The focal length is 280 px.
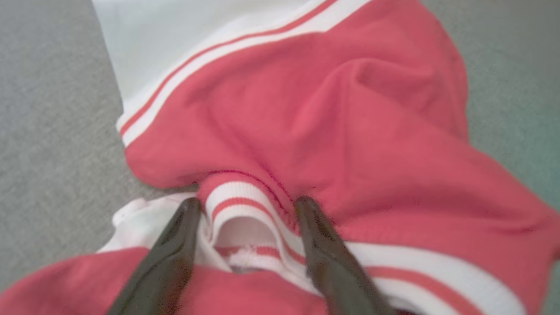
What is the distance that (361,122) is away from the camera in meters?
0.098

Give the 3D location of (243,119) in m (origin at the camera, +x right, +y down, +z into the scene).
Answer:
(-0.013, -0.014, 0.101)

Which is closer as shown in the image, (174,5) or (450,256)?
(450,256)

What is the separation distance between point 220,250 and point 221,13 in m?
0.102

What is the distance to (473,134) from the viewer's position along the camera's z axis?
0.573 ft

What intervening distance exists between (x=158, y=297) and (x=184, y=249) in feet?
0.055

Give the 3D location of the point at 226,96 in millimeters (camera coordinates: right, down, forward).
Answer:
(-20, -23, 104)

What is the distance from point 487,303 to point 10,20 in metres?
0.294

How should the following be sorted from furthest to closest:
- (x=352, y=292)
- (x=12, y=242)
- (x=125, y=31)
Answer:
(x=125, y=31), (x=12, y=242), (x=352, y=292)

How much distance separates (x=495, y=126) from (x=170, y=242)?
0.201 meters

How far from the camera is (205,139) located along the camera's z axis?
0.099 metres

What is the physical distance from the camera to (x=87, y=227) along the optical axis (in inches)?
3.90

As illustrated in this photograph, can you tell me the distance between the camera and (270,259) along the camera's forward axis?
9.0 cm

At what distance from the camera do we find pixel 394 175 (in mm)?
91

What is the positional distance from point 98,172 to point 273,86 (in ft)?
0.277

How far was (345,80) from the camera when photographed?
0.104m

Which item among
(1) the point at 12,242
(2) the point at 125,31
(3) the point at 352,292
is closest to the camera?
(3) the point at 352,292

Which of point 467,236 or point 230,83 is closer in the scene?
point 467,236

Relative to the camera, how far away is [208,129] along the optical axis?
0.328ft

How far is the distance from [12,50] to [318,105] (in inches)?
7.54

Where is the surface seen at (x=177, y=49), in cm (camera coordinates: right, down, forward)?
(-4.6, -4.8, 12.2)

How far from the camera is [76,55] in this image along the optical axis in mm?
155
